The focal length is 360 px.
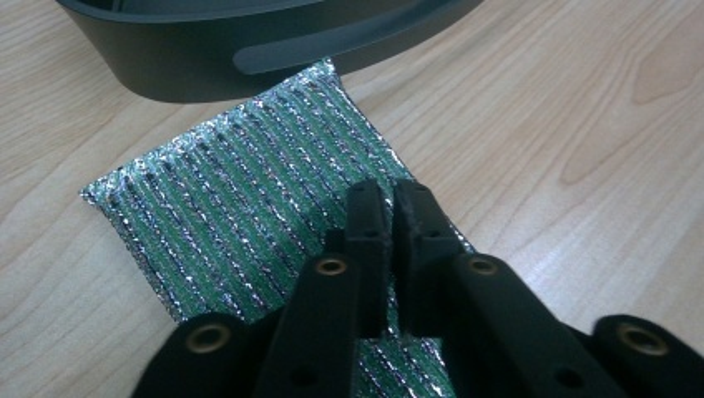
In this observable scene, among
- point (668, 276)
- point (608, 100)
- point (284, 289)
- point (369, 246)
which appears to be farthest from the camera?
point (608, 100)

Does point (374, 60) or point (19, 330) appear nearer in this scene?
point (19, 330)

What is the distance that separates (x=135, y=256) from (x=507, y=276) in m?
0.106

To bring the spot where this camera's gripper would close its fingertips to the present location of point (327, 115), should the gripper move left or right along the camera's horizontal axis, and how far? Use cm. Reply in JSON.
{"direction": "left", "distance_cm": 1.8}

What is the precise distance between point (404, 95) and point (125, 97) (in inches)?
4.24

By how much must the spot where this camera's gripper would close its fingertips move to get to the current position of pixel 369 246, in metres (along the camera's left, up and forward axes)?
(0.006, -0.003, -0.035)

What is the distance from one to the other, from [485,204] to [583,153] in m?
0.050

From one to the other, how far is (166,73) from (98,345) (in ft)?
0.290

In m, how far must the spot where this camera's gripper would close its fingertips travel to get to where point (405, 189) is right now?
0.019

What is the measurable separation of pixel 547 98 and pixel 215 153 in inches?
5.34

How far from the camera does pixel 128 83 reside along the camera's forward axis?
0.131 meters

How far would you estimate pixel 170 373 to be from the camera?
5.1 centimetres

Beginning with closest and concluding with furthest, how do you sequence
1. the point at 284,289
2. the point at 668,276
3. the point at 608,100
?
the point at 284,289, the point at 668,276, the point at 608,100

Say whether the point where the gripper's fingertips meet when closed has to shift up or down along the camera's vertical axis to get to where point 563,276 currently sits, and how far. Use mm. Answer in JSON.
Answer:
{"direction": "down", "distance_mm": 20}

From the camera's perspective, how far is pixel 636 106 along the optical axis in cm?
15.7

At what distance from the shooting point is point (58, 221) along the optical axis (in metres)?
0.119

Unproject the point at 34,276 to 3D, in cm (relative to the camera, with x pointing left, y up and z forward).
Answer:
(10.1, -2.4, 11.3)

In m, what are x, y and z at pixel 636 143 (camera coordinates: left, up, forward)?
(-0.120, 0.024, 0.151)

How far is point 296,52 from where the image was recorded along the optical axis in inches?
5.20

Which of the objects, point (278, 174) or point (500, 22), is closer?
point (278, 174)

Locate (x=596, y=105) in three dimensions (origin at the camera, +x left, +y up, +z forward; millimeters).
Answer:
(-106, 41, 155)

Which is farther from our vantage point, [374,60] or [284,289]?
[374,60]

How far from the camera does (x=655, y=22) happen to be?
0.570 feet

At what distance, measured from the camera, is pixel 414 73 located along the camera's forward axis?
0.151 meters

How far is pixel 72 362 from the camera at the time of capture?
4.21 inches

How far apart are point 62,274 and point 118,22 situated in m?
0.080

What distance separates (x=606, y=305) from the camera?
12.8 cm
